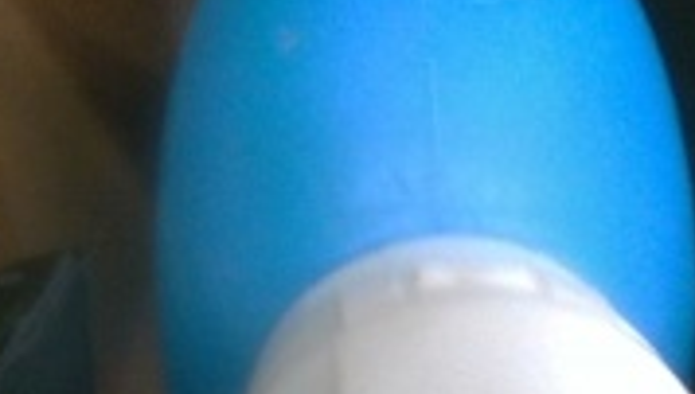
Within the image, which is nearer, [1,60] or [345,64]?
[345,64]

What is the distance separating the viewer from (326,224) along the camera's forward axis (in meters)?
0.069

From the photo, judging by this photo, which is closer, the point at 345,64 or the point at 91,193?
the point at 345,64

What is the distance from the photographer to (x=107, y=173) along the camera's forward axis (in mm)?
147

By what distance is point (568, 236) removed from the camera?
0.070 metres

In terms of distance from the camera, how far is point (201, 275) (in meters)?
0.073

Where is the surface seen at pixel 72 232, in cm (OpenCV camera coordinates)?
(-3.8, 0.5, 11.2)

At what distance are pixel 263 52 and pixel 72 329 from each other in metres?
0.035

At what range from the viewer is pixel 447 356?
0.057 meters

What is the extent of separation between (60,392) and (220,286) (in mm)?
23

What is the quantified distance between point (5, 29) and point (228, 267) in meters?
0.062

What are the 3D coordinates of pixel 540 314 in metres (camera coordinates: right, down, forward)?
(0.013, 0.008, 0.060)

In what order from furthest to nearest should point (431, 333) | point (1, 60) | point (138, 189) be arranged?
point (138, 189) > point (1, 60) > point (431, 333)

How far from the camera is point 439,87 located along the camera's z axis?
0.071m

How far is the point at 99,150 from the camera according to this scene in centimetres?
14.5

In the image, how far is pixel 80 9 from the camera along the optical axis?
0.148m

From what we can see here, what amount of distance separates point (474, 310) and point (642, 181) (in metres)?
0.024

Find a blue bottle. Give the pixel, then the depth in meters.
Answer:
(427, 115), 0.070 meters
